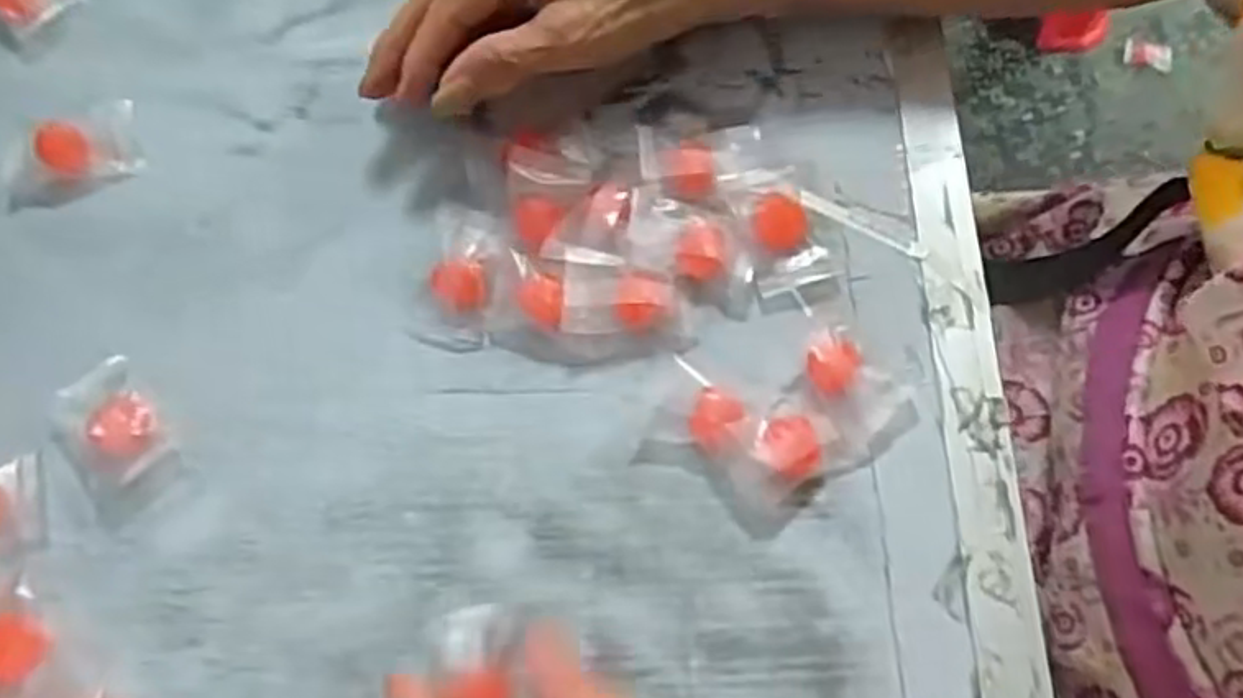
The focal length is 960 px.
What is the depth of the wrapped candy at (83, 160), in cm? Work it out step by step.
Opposite edges: (8, 191), (141, 159)
True span ~ 5.9 cm
Span in pixels = sqrt((141 - 8)**2 + (191 - 159)**2) = 137 px
Depth = focal length * true span / span in pixels = 960 * 5.9 / 137 = 41.3 cm
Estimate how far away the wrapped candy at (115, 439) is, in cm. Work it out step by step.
Opposite edges: (79, 380), (151, 499)
True span ~ 5.4 cm
Span in pixels = sqrt((151 - 79)**2 + (499 - 380)**2) = 139 px
Depth = focal length * true span / span in pixels = 960 * 5.4 / 139 = 37.3 cm
